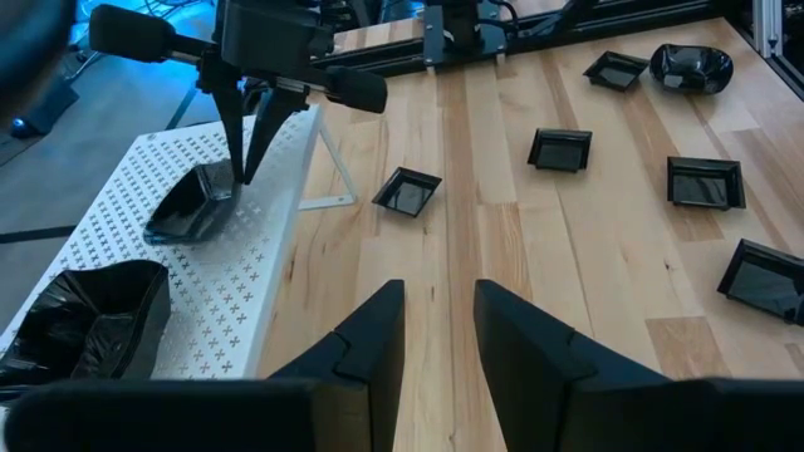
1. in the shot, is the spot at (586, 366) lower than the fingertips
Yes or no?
Yes.
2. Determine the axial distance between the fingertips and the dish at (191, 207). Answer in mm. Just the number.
209
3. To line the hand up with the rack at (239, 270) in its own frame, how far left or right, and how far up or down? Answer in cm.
13.0 to the left; 7.2 down
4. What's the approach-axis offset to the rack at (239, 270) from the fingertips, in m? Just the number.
0.169
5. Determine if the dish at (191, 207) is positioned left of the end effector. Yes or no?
Yes.
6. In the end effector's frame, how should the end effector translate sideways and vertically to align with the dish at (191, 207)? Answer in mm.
179 to the left; 37 down
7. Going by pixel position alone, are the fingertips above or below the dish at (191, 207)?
Below.
